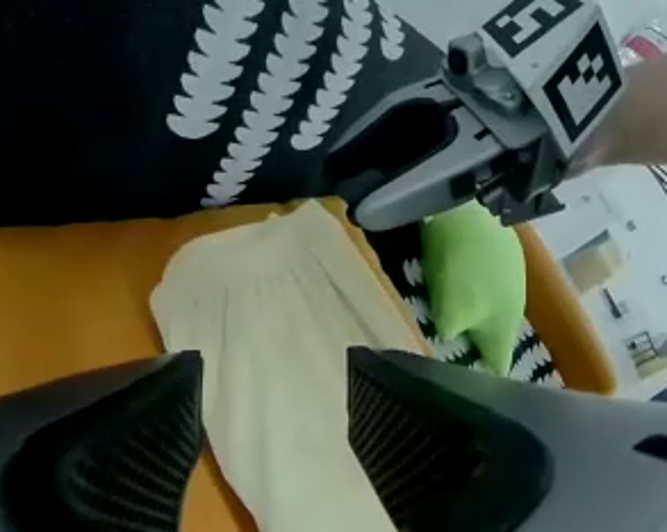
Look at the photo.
far object the spot at pixel column 162, row 451 vs the spot at pixel column 226, row 1	spot at pixel column 226, row 1
camera-to-spot at pixel column 151, row 387 distance (centimeters)	7.6
line length the spot at pixel column 162, row 396 to the spot at pixel column 226, row 1 (centimeters)	24.6
